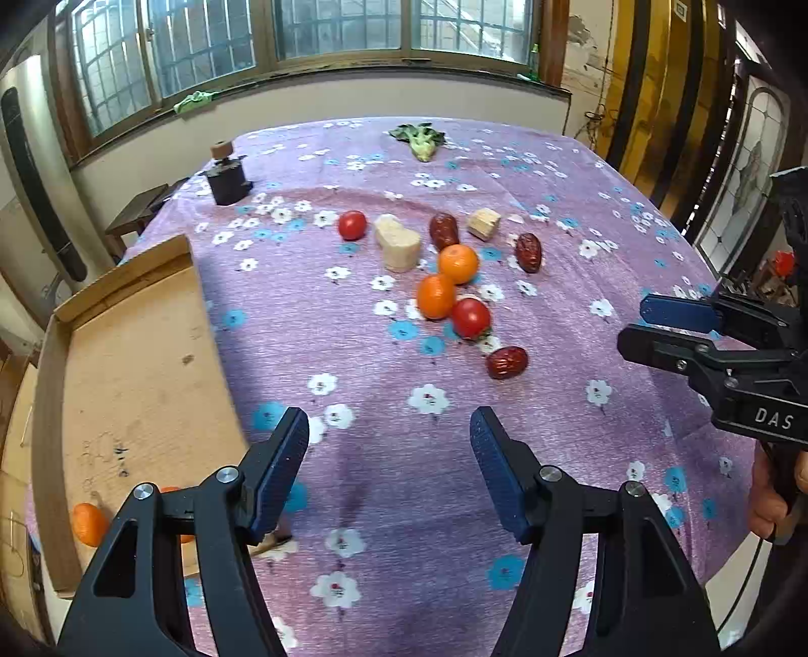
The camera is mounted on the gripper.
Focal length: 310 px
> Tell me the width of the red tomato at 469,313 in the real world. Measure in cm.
about 2.9cm
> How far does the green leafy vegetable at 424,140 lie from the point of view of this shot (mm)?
about 454mm
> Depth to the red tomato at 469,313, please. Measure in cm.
about 21.5cm
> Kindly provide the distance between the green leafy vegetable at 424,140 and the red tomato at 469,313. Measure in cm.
about 39.1cm
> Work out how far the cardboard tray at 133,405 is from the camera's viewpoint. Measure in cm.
about 18.0cm
